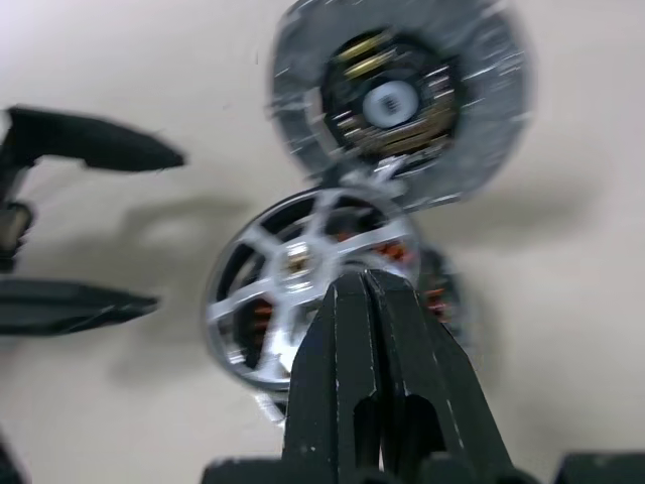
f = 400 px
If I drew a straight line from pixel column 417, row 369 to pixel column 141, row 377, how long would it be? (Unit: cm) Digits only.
15.4

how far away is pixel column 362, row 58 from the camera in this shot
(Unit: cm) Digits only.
13.6

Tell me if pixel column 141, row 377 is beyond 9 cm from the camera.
yes

